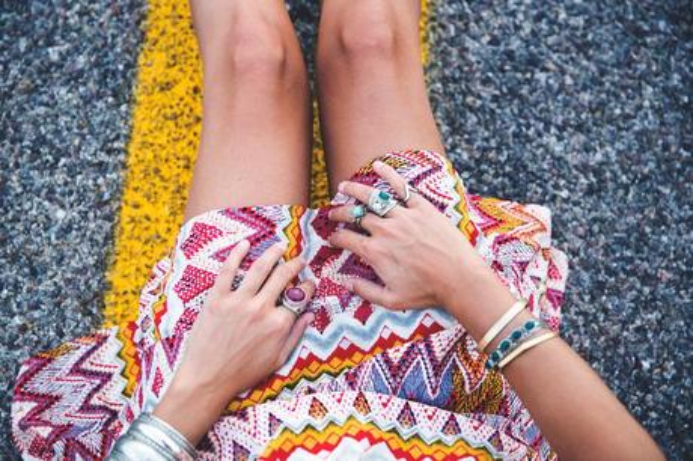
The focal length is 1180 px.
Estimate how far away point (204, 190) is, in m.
1.154
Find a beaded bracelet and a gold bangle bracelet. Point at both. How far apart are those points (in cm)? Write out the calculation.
Beaded bracelet: pixel (512, 342), depth ≈ 103.9 cm
Gold bangle bracelet: pixel (526, 347), depth ≈ 103.5 cm
Offset across the image ≈ 1.2 cm
Depth offset = 103.9 - 103.5 = 0.4 cm
Distance = √(offset across the image² + depth offset²) = √(1.2² + 0.4²) = 1.3 cm
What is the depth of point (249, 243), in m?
1.106
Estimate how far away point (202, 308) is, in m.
1.085
